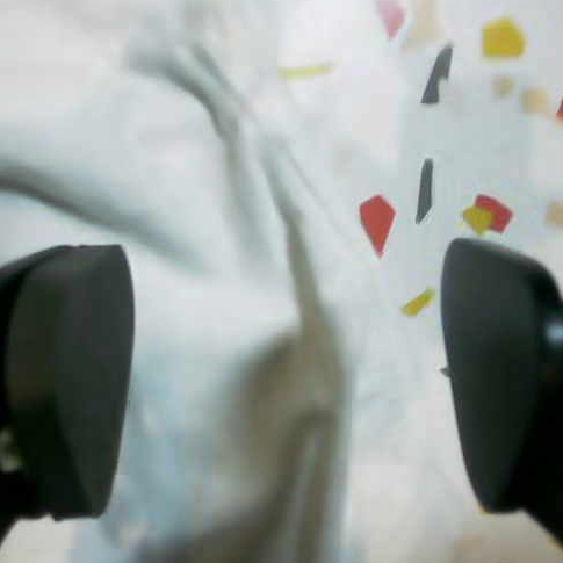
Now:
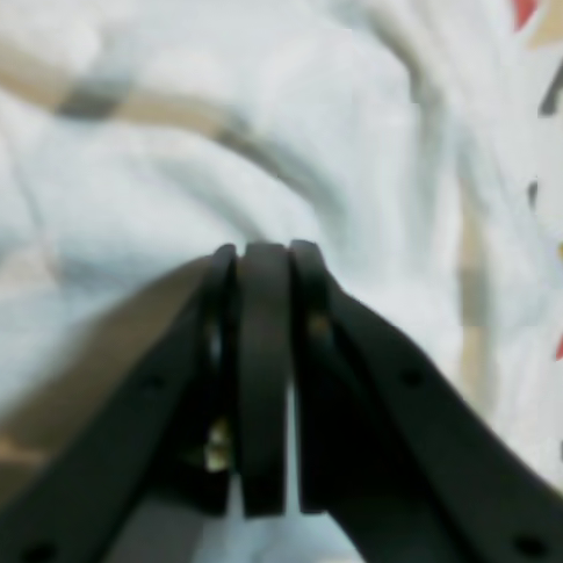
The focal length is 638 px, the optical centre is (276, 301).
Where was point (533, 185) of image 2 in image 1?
[428, 163]
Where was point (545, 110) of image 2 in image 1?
[427, 100]
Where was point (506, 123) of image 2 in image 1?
[394, 117]
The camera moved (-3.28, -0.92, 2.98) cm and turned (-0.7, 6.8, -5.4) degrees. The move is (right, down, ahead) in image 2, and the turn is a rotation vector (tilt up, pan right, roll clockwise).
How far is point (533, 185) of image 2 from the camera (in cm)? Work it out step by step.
In image 1: (428, 163)
Lens distortion: small
Corrected for the turn = (428, 163) rotated by (0.7, -6.8, 5.4) degrees = (363, 169)
Disparity in x = 363 - 533 = -170 px
Pixels from centre = 363 - 276 = 87 px
Depth = (focal length × move right - pixels from centre × move ahead) / disparity = (638 × (-3.28) - 87 × 2.98) / (-170) = (-2092.64 - 259.26) / (-170) = -2351.9 / (-170) = 13.8 cm
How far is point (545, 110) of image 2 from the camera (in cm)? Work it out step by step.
In image 1: (427, 100)
Lens distortion: small
Corrected for the turn = (427, 100) rotated by (0.7, -6.8, 5.4) degrees = (367, 107)
Disparity in x = 367 - 545 = -178 px
Pixels from centre = 367 - 276 = 91 px
Depth = (focal length × move right - pixels from centre × move ahead) / disparity = (638 × (-3.28) - 91 × 2.98) / (-178) = (-2092.64 - 271.18) / (-178) = -2363.82 / (-178) = 13.3 cm
